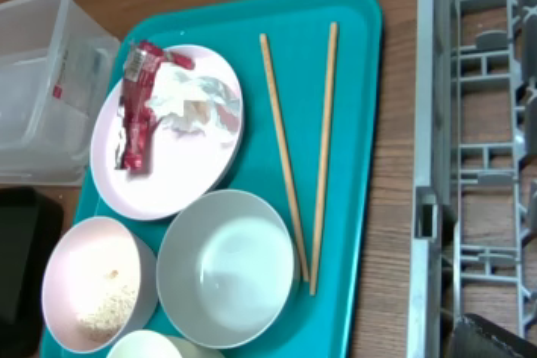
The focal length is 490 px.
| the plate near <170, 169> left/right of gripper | left |
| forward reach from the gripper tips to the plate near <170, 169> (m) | 0.37 |
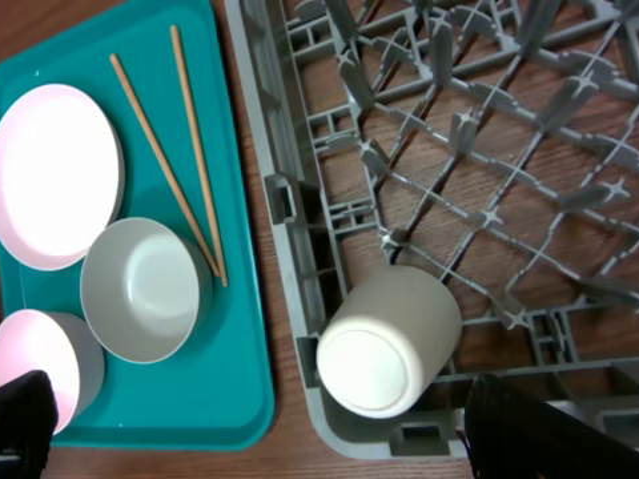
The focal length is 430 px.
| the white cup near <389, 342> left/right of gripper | right |
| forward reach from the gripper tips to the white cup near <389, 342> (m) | 0.10 |
